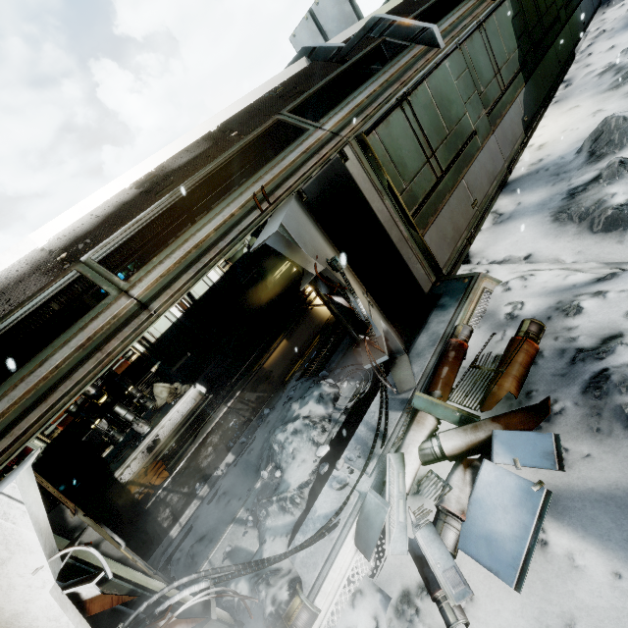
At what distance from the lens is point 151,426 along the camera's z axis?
350 inches

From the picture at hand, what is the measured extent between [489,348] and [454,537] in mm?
2270

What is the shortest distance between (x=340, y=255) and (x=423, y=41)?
5380 mm

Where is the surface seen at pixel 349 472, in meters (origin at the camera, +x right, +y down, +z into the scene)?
(0.42, 1.87, 3.71)

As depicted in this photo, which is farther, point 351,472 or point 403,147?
point 403,147

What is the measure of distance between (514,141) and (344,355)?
6.43 m

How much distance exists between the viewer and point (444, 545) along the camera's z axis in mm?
2672

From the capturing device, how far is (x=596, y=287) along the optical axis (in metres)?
3.64

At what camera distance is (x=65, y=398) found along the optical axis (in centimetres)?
265

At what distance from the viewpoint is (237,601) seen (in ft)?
10.8

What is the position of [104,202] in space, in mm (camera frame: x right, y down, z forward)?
(-3352, -1782, 5023)

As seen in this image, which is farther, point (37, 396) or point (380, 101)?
point (380, 101)

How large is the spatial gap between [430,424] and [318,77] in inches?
292

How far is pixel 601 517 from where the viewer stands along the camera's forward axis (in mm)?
2473

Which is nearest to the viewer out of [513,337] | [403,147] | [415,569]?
[415,569]

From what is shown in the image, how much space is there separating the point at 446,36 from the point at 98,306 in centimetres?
808

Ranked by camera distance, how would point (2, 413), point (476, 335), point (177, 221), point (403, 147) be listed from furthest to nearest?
point (177, 221)
point (403, 147)
point (476, 335)
point (2, 413)

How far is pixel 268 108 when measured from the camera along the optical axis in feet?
20.7

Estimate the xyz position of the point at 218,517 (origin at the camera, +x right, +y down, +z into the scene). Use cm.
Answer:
(-156, 332, 512)

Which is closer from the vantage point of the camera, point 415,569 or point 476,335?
point 415,569

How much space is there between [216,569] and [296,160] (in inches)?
183

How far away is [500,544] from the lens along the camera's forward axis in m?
2.56

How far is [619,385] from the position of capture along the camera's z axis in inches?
106
